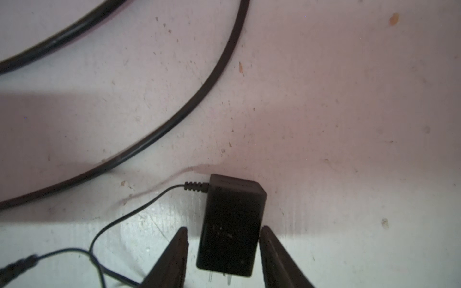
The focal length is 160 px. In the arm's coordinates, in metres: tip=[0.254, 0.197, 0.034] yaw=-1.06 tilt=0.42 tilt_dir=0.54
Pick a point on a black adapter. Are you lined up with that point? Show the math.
Black adapter: pixel (231, 224)
Spot straight below the gripper: (219, 235)
Error right in the image ≈ 0.007 m
Error up in the image ≈ 0.006 m
Image right, in the arm's axes = (cos(yaw), sin(yaw)) = (cos(-1.06), sin(-1.06)) = (0.489, -0.872)
Image up, in the arm's axes = (-sin(yaw), cos(yaw)) = (0.872, 0.489)
Move = error right * image right + error up * image up = 0.007 * (0.489, -0.872) + 0.006 * (0.872, 0.489) = (0.009, -0.003) m
Goal = tip + move = (0.254, 0.197) + (0.009, -0.003) = (0.263, 0.194) m
Distance to move = sqrt(0.009^2 + (-0.003)^2) = 0.009 m
Lined up (within 0.02 m)? 0.009 < 0.02, so yes
